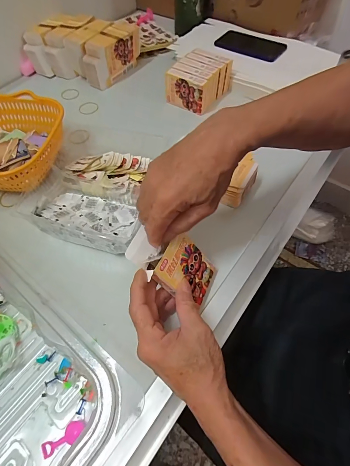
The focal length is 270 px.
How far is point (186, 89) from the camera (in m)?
0.547
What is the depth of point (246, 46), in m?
0.639
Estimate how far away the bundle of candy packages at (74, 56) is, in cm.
66.1
